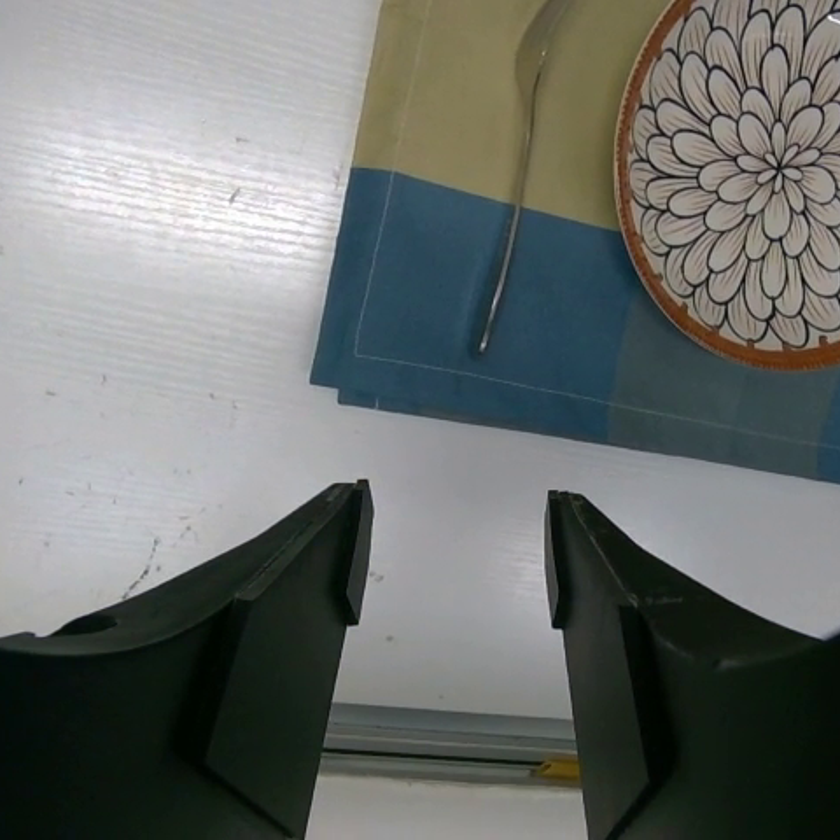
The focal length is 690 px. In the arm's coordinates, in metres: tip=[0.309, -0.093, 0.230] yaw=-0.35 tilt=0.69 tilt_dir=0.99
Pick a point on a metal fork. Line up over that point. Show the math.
Metal fork: pixel (534, 51)
Going straight down, the gripper lands at: (394, 372)
Offset right in the picture ≈ 0.070 m
Offset up in the picture ≈ 0.155 m
Picture right, in the arm's axes = (cos(yaw), sin(yaw)) = (cos(-0.35), sin(-0.35)) = (0.939, -0.343)
Picture up, in the arm's axes = (-sin(yaw), cos(yaw)) = (0.343, 0.939)
Move = offset right * picture right + offset up * picture up = 0.070 * (0.939, -0.343) + 0.155 * (0.343, 0.939) = (0.119, 0.122) m
New position = tip + move = (0.309, -0.093) + (0.119, 0.122) = (0.428, 0.029) m
Distance to move = sqrt(0.119^2 + 0.122^2) = 0.170 m
Lined up to begin with (within 0.02 m)? 0.170 >= 0.02, so no
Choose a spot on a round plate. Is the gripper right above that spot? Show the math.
Round plate: pixel (809, 144)
Going straight down, the gripper lands at: (394, 372)
Offset right in the picture ≈ 0.217 m
Offset up in the picture ≈ 0.119 m
Picture right, in the arm's axes = (cos(yaw), sin(yaw)) = (cos(-0.35), sin(-0.35)) = (0.939, -0.343)
Picture up, in the arm's axes = (-sin(yaw), cos(yaw)) = (0.343, 0.939)
Move = offset right * picture right + offset up * picture up = 0.217 * (0.939, -0.343) + 0.119 * (0.343, 0.939) = (0.245, 0.037) m
New position = tip + move = (0.309, -0.093) + (0.245, 0.037) = (0.554, -0.056) m
Distance to move = sqrt(0.245^2 + 0.037^2) = 0.248 m
Lined up (within 0.02 m)? 0.248 >= 0.02, so no
